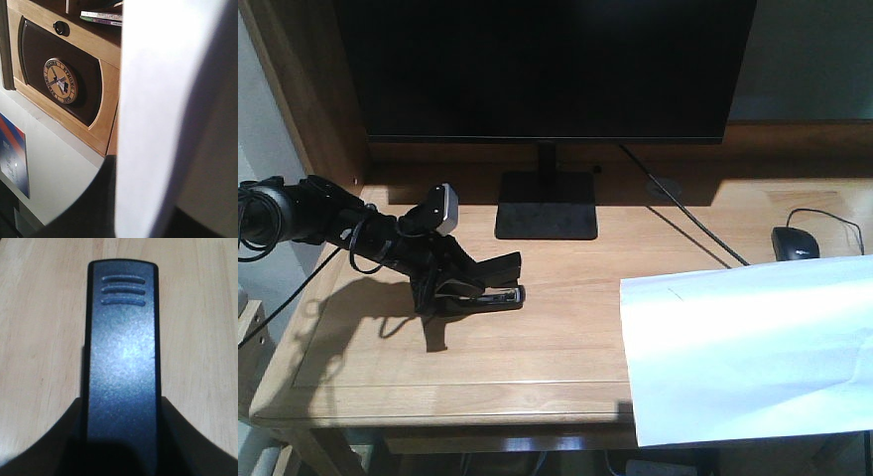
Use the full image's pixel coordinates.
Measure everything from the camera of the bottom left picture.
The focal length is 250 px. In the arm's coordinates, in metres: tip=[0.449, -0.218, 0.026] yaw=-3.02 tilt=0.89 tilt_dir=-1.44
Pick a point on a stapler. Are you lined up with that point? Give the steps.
Stapler: at (123, 341)
Where the gripper would land if it went straight down: (120, 416)
Offset right in the picture ≈ 0.000 m
Offset up in the picture ≈ 0.020 m
Picture right, in the arm's axes = (cos(yaw), sin(yaw)) = (cos(-3.02), sin(-3.02)) = (-0.993, -0.121)
Picture up, in the arm's axes = (-sin(yaw), cos(yaw)) = (0.121, -0.993)
Move = offset right · picture right + offset up · picture up = 0.000 · (-0.993, -0.121) + 0.020 · (0.121, -0.993) = (0.002, -0.020) m
Target = tip + move = (0.449, -0.218) + (0.002, -0.020) = (0.451, -0.238) m
Length of the move = √(0.002² + (-0.020)²) = 0.02010 m
Lined up (within 0.02 m)? 0.02010 ≥ 0.02, so no
